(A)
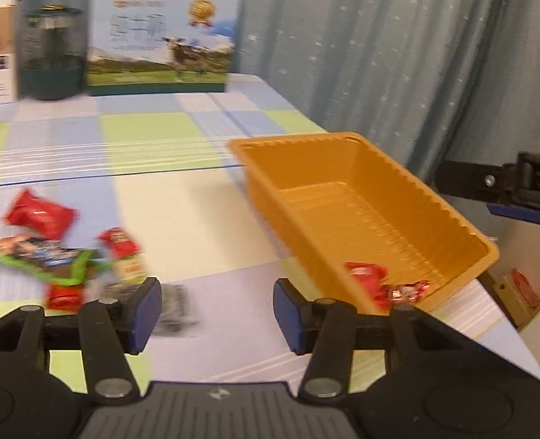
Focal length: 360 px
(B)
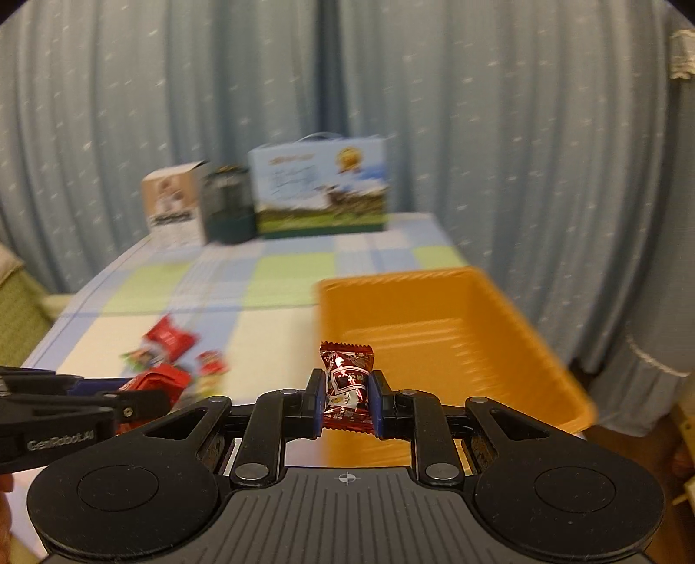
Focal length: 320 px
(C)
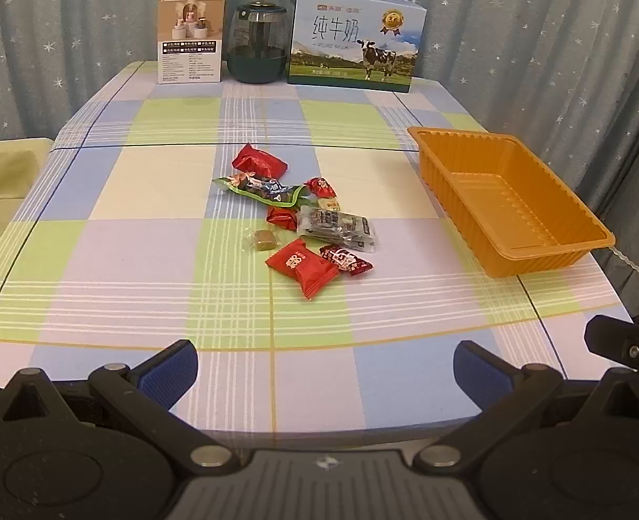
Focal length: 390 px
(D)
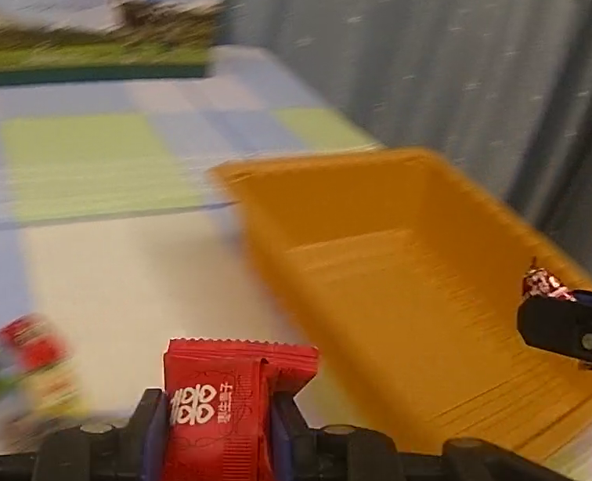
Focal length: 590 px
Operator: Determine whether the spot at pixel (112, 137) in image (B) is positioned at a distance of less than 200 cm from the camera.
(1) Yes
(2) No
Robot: 1
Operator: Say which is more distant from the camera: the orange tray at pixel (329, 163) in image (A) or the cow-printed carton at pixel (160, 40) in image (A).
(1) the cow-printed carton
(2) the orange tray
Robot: 1
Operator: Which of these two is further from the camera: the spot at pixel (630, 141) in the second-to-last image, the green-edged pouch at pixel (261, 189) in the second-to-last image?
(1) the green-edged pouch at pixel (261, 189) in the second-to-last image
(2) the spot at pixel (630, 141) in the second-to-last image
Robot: 2
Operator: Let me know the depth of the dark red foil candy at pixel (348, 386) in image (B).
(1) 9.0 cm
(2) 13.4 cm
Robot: 2
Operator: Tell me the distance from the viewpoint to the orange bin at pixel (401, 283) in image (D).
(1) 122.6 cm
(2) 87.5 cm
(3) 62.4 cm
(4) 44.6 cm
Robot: 4
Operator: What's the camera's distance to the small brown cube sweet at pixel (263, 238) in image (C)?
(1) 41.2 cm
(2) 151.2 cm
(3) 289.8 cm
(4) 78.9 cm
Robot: 1
